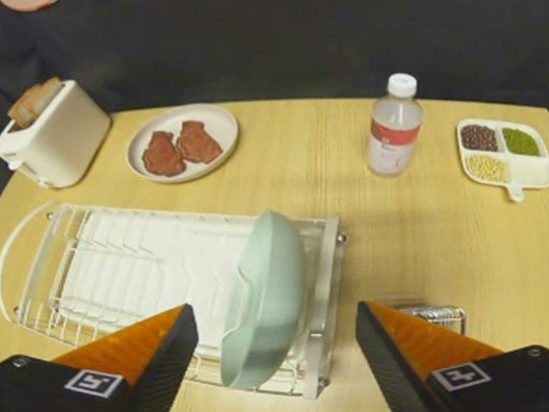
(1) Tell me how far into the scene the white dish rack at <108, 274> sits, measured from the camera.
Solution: 462 mm
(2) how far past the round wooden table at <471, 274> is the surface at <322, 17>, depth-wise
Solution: 83 mm
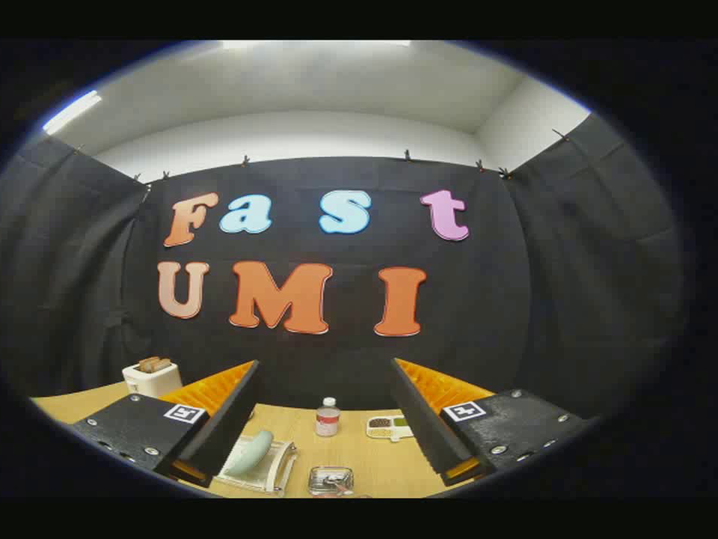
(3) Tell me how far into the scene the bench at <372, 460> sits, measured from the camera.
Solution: 460 mm
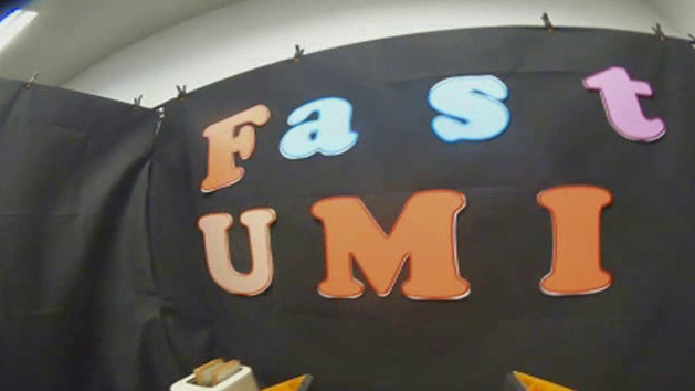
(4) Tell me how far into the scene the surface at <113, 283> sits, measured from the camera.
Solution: 987 mm
